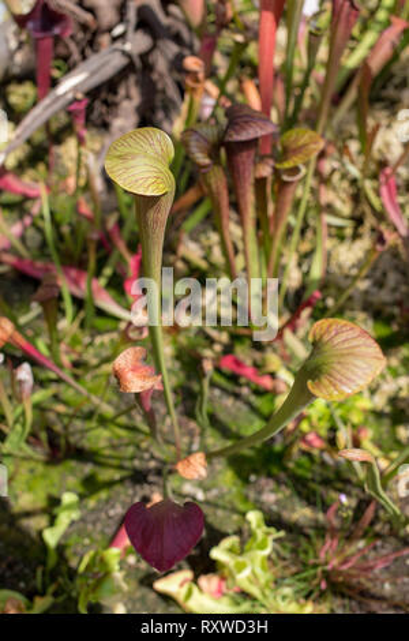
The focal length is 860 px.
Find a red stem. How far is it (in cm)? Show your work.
Pixel: (44, 63)
Opposite edges: (41, 98), (45, 36)
Size in the image = √((45 - 41)² + (98 - 36)²) = 62 px
True size ≈ 6.4 cm
Depth = focal length · true size / size in the image = 860 · 6.4 / 62 = 88.8 cm
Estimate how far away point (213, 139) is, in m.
0.668
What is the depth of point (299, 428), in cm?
80.8
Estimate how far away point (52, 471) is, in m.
0.796
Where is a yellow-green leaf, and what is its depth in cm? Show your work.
Pixel: (341, 359)
Opposite edges: (331, 400), (349, 322)
Size in the image = √((349 - 331)² + (400 - 322)²) = 80 px
True size ≈ 4.8 cm
Depth = focal length · true size / size in the image = 860 · 4.8 / 80 = 51.6 cm
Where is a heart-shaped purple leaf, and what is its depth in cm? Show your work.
Pixel: (164, 531)
Opposite edges: (128, 536), (203, 525)
Size in the image = √((203 - 128)² + (536 - 525)²) = 76 px
True size ≈ 5.3 cm
Depth = focal length · true size / size in the image = 860 · 5.3 / 76 = 60.0 cm
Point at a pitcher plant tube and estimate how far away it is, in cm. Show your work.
Pixel: (152, 220)
Opposite edges: (138, 130), (179, 452)
Size in the image = √((179 - 138)² + (452 - 130)²) = 325 px
True size ≈ 18.7 cm
Depth = focal length · true size / size in the image = 860 · 18.7 / 325 = 49.5 cm
